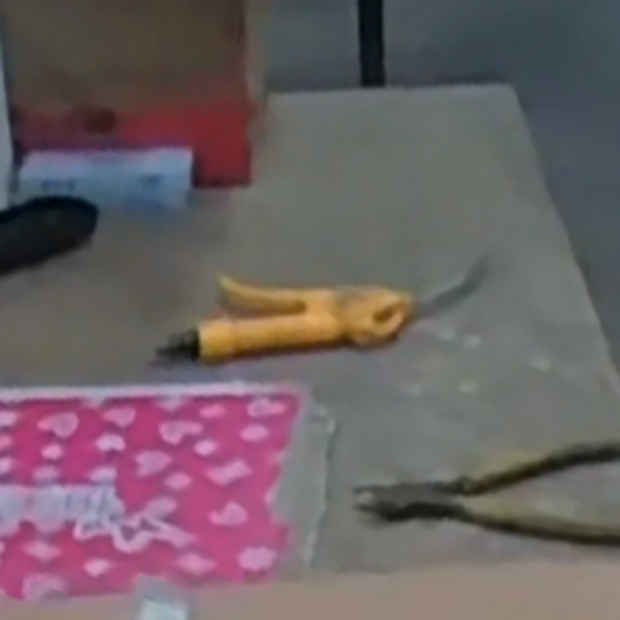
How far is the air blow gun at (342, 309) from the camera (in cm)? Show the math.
Edge pixels: (157, 353), (487, 255)
Actual size ≈ 21.4 cm
Apparent size = √((487 - 157)² + (353 - 255)²) = 344 px
Focal length ≈ 1660 px
Depth = focal length × actual size / apparent size = 1660 × 21.4 / 344 = 103.3 cm
